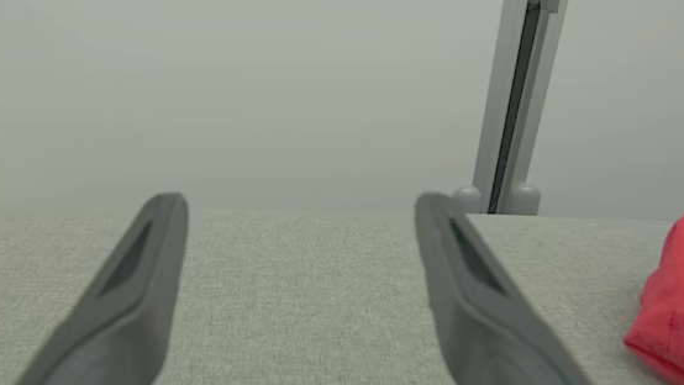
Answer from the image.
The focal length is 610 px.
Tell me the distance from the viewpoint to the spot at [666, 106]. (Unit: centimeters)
about 81.9 cm
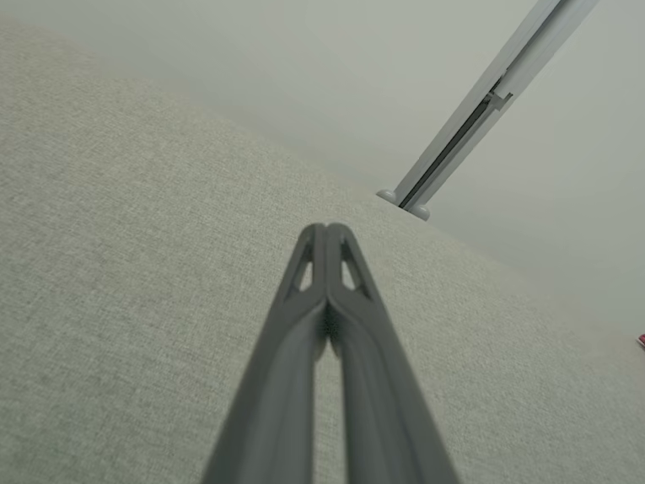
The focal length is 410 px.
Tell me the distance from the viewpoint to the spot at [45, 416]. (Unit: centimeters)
about 15.9 cm
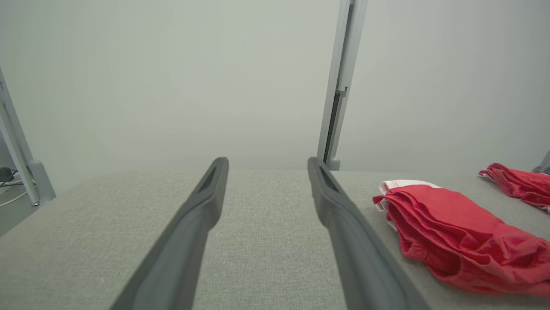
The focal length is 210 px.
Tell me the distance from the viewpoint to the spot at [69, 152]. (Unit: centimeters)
about 75.4 cm
